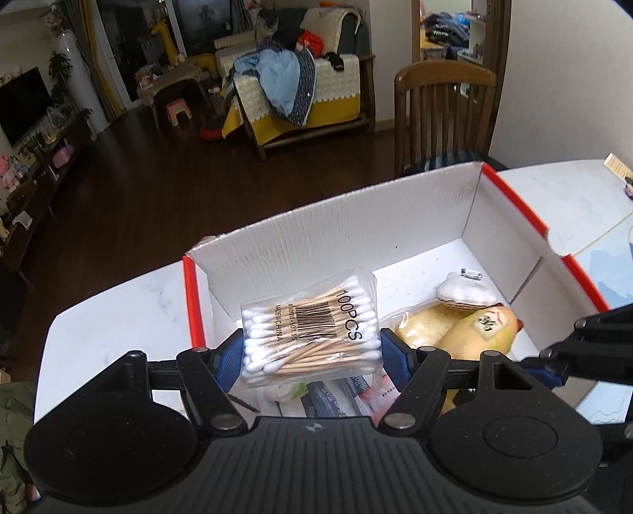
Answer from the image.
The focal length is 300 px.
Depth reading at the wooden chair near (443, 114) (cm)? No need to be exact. approx. 87 cm
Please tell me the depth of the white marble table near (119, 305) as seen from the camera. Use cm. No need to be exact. approx. 32 cm
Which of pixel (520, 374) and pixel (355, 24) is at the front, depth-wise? pixel (520, 374)
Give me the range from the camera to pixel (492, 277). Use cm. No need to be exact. approx. 28 cm
